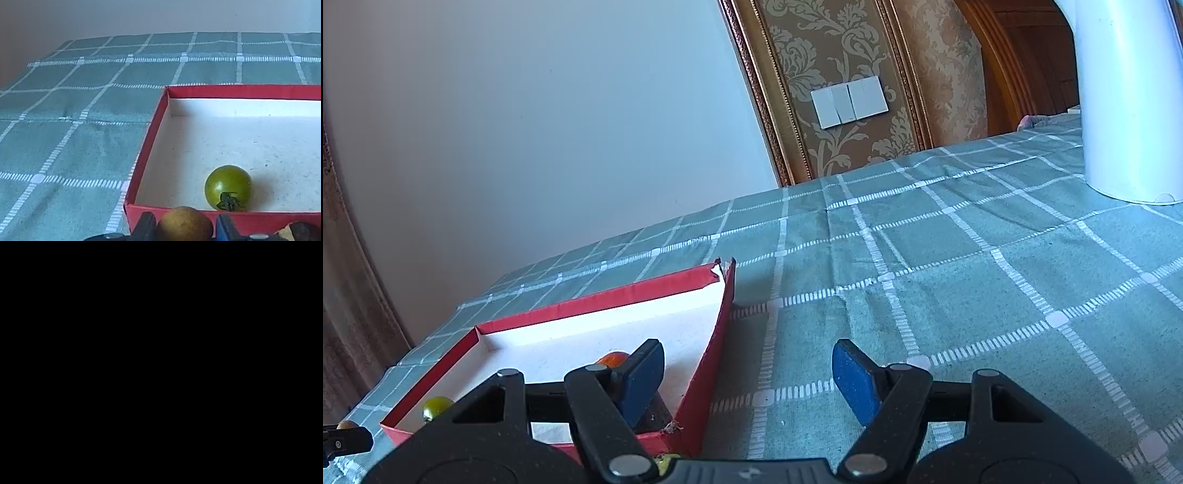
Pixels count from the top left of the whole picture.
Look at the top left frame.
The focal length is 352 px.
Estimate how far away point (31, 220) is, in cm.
25.7
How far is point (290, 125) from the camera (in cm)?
35.4
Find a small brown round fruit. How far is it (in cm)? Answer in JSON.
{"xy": [184, 235], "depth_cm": 13.3}
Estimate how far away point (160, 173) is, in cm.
29.2
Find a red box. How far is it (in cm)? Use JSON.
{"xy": [319, 215], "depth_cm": 20.0}
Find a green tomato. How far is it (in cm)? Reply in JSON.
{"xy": [228, 188], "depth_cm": 23.6}
